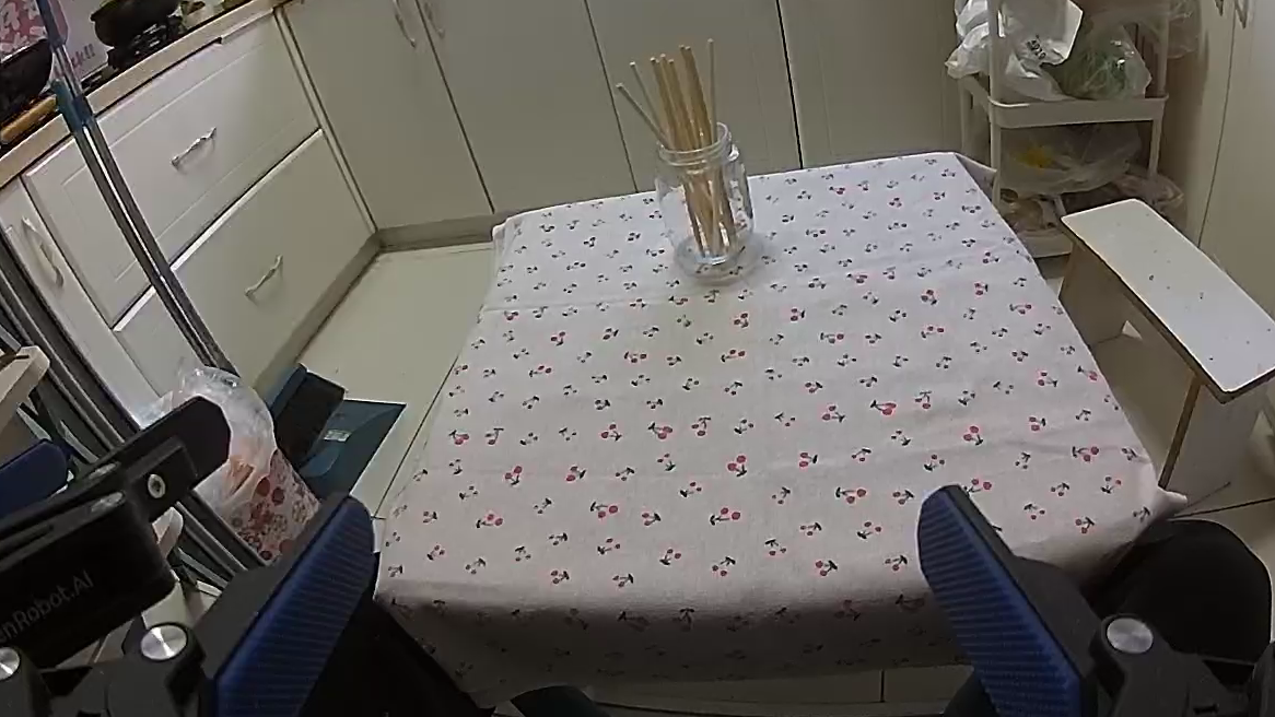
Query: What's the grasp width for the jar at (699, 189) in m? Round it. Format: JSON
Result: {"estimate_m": 0.08}
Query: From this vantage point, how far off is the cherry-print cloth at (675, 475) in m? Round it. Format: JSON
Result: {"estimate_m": 0.44}
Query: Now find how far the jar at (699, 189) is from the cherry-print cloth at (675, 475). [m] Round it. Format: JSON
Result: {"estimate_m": 0.26}
